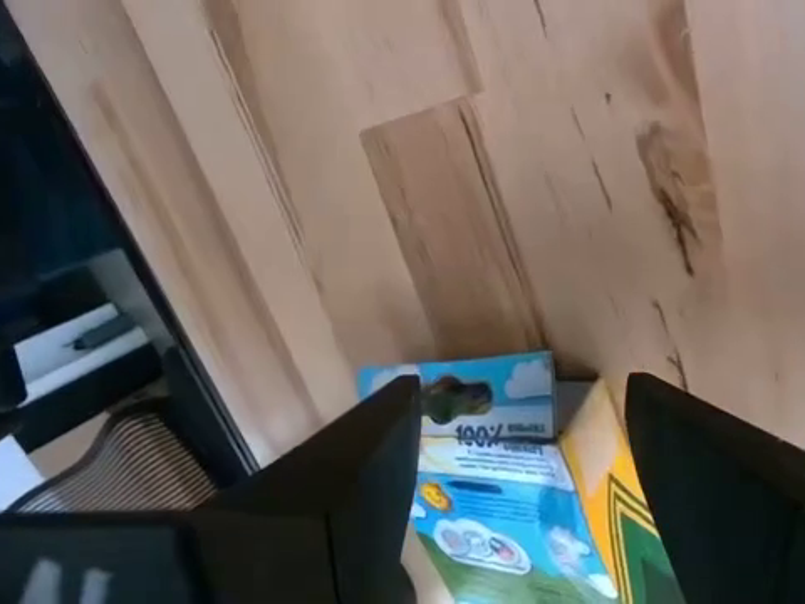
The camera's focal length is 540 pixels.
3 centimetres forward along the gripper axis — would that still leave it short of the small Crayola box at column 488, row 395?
no
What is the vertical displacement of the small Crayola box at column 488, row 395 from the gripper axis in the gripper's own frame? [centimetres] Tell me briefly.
0.9 centimetres down.
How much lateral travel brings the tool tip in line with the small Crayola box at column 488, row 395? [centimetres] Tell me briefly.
Around 0.8 centimetres to the left.
